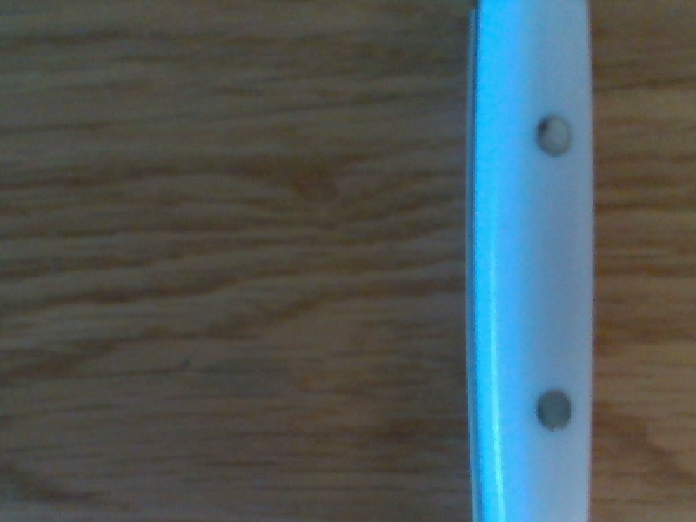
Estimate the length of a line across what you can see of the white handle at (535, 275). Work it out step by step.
Physical size ≈ 1.5 cm
Opposite edges: (468, 275), (592, 275)
Apparent size = 592 - 468 = 124 px
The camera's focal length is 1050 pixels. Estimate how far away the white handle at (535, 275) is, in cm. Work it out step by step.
Distance from the camera = focal length · physical size / apparent size = 1050 · 1.5 / 124 = 12.7 cm
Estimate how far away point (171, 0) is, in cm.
15.1
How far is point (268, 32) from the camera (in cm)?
15.0
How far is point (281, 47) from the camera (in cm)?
15.0
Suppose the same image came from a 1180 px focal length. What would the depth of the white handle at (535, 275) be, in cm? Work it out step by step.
Distance from the camera = focal length · physical size / apparent size = 1180 · 1.5 / 124 = 14.3 cm
